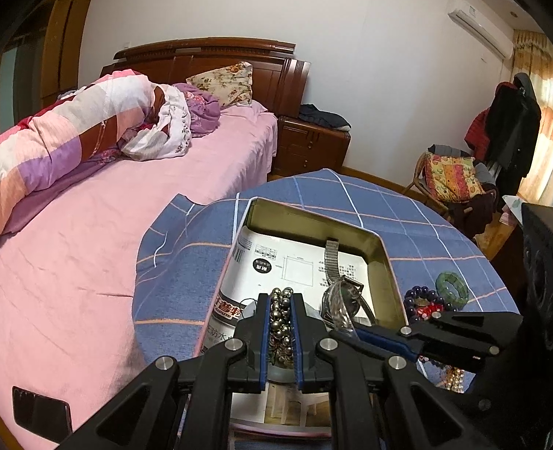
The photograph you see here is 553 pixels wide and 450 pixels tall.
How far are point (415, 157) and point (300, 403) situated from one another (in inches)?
93.05

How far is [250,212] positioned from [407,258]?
0.232m

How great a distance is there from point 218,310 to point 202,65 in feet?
6.234

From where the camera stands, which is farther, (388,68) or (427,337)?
(388,68)

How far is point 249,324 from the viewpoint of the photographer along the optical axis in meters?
0.091

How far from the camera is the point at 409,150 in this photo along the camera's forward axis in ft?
6.050

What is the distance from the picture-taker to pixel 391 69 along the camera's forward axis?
1429mm

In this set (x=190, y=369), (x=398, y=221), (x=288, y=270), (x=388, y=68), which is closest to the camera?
(x=190, y=369)

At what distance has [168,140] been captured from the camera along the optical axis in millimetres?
712

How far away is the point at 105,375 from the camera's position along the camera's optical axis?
0.195 metres

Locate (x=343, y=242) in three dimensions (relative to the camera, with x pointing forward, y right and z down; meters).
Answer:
(0.252, 0.077, 0.020)

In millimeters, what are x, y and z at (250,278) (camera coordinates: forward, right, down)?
(202, -24, 49)

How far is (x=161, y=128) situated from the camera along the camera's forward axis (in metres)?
0.715

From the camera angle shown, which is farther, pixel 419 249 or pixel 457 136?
pixel 457 136

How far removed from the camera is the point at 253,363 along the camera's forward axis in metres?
0.069

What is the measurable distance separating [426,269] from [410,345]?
0.748ft

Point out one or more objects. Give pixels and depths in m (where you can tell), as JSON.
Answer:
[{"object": "thin silver bangle", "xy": [339, 308]}, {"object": "pink bed", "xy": [73, 246]}, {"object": "silver bead necklace", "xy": [281, 319]}, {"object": "green jade bracelet", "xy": [451, 286]}, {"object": "wristwatch", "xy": [332, 260], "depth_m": 0.243}, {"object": "open gold tin box", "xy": [312, 224], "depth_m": 0.243}]

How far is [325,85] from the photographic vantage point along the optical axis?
64.14 inches
